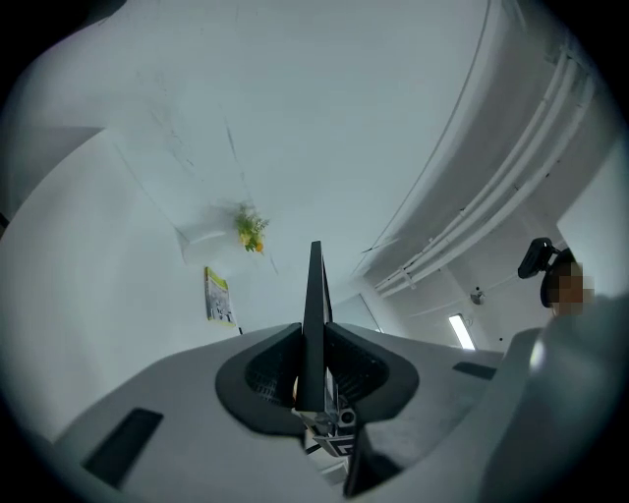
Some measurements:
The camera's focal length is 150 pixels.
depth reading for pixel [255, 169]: 17.0in
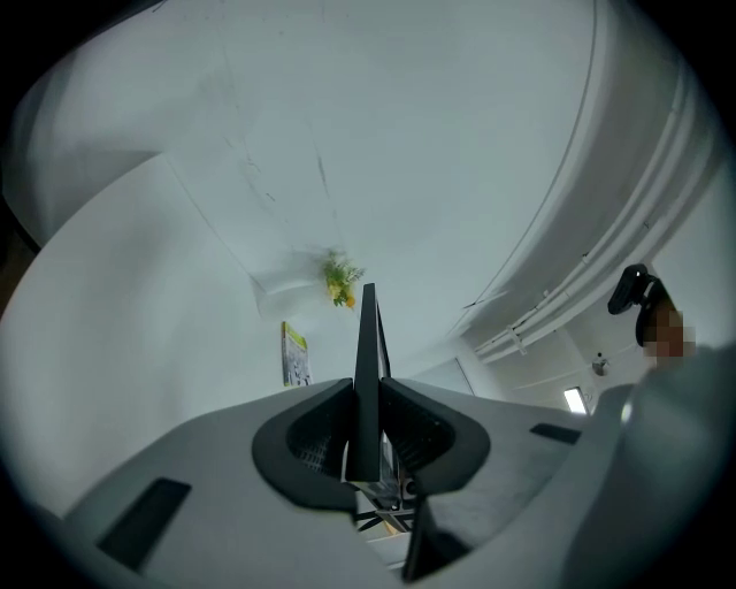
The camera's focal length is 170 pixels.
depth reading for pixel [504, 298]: 70.7in
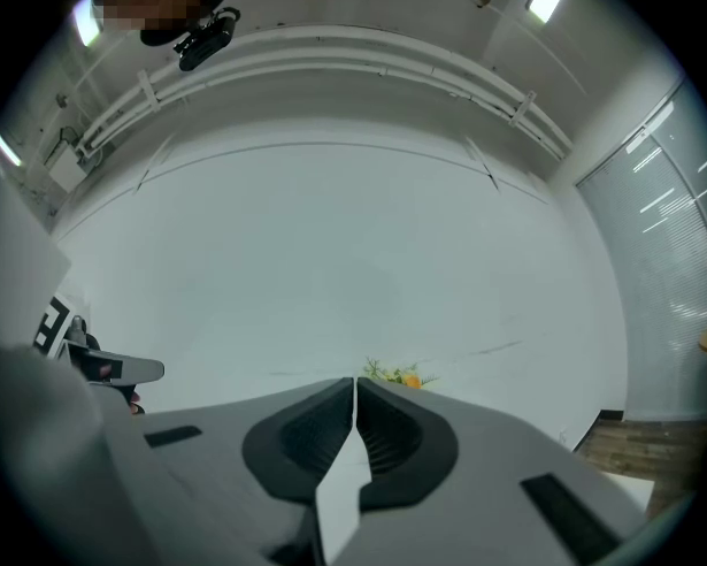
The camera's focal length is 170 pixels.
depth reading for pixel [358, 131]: 35.6in
